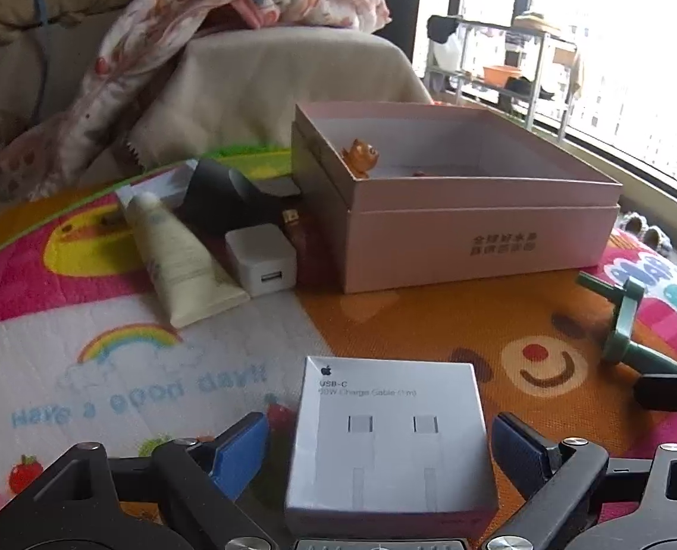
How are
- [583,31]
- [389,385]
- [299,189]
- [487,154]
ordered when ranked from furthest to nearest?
[583,31]
[487,154]
[299,189]
[389,385]

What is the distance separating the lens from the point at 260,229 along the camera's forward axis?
26.9cm

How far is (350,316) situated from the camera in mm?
238

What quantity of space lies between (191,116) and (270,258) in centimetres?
26.1

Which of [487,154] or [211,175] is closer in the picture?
[211,175]

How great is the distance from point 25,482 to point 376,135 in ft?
1.23

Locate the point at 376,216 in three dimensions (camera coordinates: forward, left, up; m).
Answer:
(0.229, -0.019, 0.030)

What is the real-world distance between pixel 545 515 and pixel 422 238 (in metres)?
0.19

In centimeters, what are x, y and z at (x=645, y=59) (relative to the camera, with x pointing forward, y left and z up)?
(173.1, -156.8, 118.9)

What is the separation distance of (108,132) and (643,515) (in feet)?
1.78

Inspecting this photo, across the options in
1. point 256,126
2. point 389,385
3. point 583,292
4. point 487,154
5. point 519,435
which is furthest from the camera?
point 256,126

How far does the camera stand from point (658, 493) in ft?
0.19

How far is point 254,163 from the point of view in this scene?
0.42 meters

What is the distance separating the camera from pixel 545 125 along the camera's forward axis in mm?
2207

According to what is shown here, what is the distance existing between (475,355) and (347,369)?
79 millimetres

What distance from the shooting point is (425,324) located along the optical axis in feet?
0.76

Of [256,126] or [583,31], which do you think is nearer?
[256,126]

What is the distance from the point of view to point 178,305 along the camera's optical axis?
228 mm

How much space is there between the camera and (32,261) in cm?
26.5

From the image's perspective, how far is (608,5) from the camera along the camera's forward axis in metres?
1.79

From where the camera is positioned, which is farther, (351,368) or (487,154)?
(487,154)

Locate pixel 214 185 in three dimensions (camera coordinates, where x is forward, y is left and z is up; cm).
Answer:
(28.5, 8.2, 6.0)

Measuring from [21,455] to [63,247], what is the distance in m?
0.18
